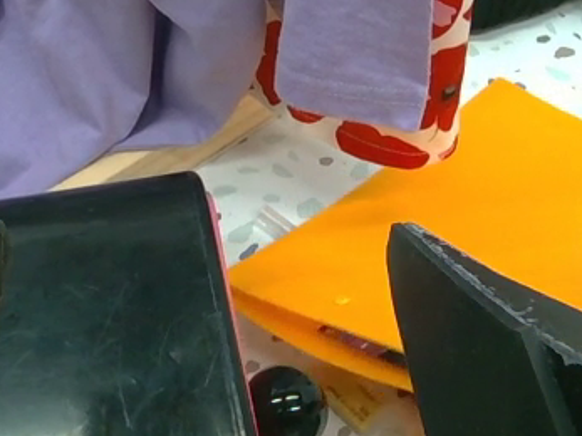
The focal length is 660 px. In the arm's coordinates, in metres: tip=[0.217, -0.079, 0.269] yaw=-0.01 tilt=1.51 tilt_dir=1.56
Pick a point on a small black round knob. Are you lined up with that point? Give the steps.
Small black round knob: at (285, 410)
Spot straight below the gripper: (206, 354)
Error right in the image ≈ 0.027 m
Error up in the image ≈ -0.011 m
Image right, in the arm's axes = (cos(yaw), sin(yaw)) = (cos(-0.01), sin(-0.01)) = (1.000, -0.010)
Image up, in the arm's axes = (-sin(yaw), cos(yaw)) = (0.010, 1.000)
Move = error right * image right + error up * image up = 0.027 * (1.000, -0.010) + (-0.011) * (0.010, 1.000) = (0.027, -0.011) m
Goal = tip + move = (0.217, -0.079) + (0.027, -0.011) = (0.244, -0.090) m
Distance to move = sqrt(0.027^2 + (-0.011)^2) = 0.029 m
Lined up (within 0.02 m)? 0.029 >= 0.02, so no
